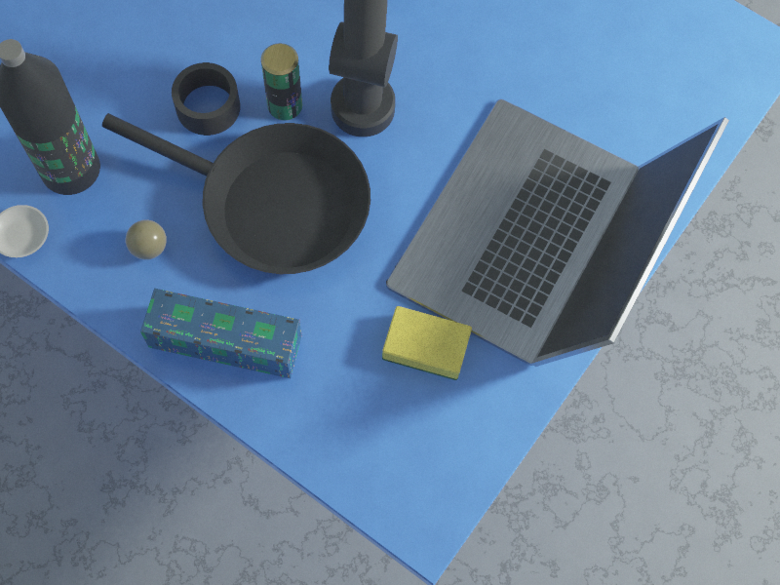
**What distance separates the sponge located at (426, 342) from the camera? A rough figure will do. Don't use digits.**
One hundred fifty-four centimetres.

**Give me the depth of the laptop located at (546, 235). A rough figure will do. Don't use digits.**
One hundred sixty-three centimetres.

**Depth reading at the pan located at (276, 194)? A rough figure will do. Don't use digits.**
One hundred sixty-five centimetres.

